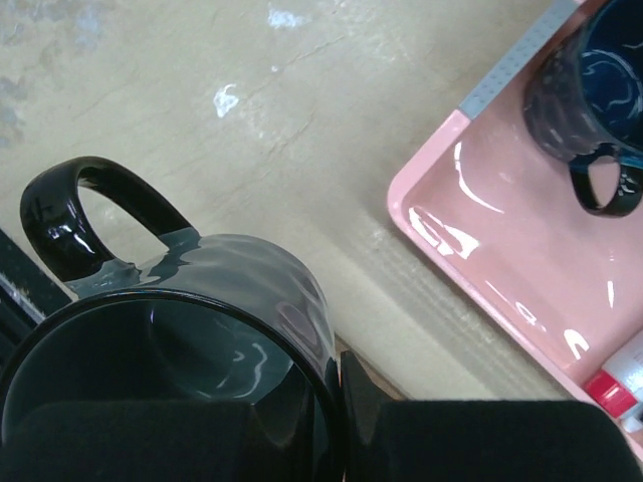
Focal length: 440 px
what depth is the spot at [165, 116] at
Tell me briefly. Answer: The spot at [165, 116] sits 310 millimeters from the camera.
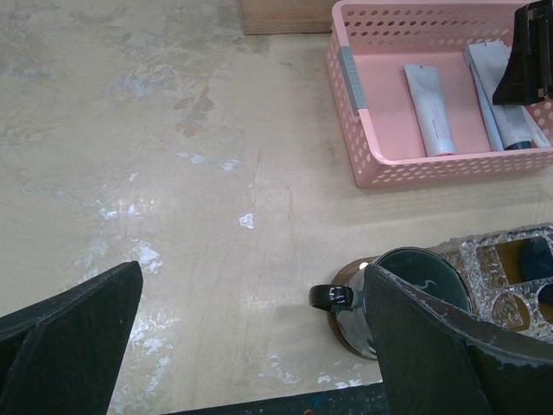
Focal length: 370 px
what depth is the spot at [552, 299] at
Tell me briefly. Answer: The spot at [552, 299] sits 321 millimeters from the camera.
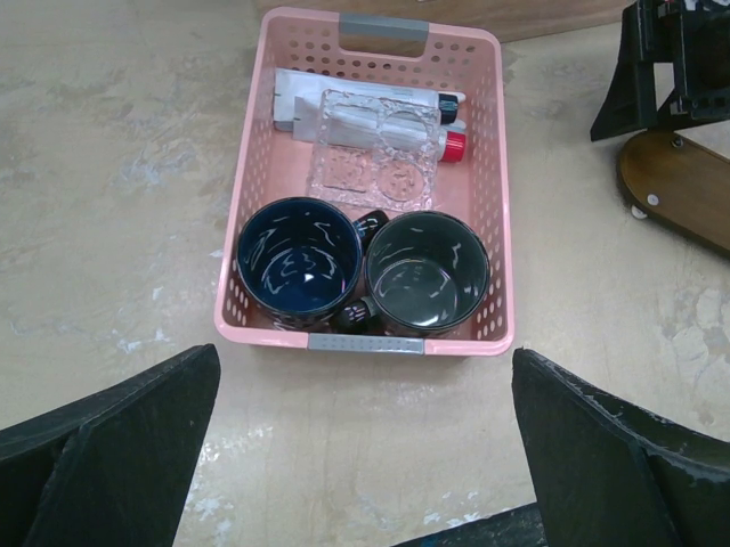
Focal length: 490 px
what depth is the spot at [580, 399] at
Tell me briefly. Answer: The spot at [580, 399] sits 96 millimeters from the camera.
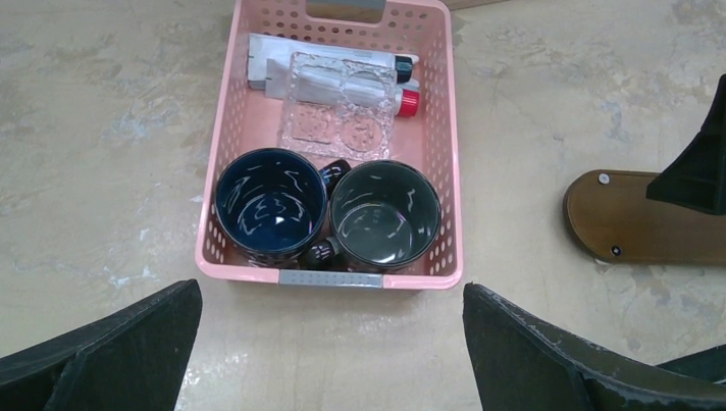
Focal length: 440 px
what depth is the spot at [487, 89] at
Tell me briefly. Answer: The spot at [487, 89] sits 524 millimeters from the camera.
